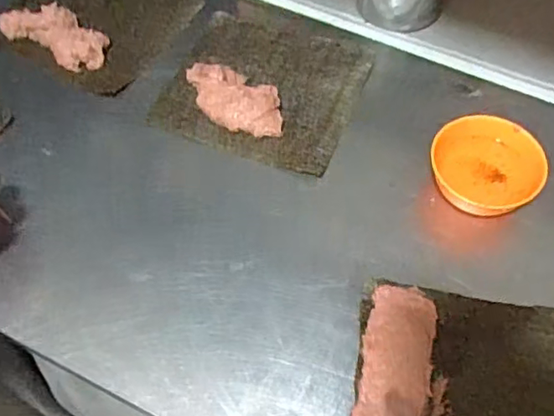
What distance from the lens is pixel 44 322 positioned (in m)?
0.52

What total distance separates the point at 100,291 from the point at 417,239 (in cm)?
29.9

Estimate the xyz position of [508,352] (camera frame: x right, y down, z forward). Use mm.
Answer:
(199, 124, 495)

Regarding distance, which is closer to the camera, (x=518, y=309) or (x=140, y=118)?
(x=518, y=309)

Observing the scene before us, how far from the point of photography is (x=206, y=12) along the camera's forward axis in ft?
2.41

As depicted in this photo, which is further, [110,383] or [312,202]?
[312,202]

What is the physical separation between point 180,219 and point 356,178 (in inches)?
7.08

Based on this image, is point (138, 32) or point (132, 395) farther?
point (138, 32)

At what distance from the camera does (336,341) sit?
50.4 centimetres

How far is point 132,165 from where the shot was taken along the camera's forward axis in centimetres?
61.5

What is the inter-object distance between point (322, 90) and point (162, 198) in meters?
0.21

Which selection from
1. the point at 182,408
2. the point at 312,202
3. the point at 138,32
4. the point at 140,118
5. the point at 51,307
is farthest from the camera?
the point at 138,32

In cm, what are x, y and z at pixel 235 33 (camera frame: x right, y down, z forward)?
(-5.0, -20.8, 71.5)

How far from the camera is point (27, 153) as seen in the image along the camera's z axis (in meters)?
0.62

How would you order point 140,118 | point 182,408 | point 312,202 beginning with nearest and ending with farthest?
1. point 182,408
2. point 312,202
3. point 140,118

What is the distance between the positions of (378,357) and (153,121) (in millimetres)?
346

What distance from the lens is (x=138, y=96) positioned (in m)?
0.66

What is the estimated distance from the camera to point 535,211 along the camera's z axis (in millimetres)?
579

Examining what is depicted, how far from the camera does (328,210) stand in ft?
1.89

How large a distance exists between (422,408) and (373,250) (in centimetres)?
15.1

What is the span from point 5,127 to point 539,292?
56.2 centimetres

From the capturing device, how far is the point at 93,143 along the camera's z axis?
0.63 m

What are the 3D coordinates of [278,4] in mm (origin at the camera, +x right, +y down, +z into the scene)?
(2, -249, 734)
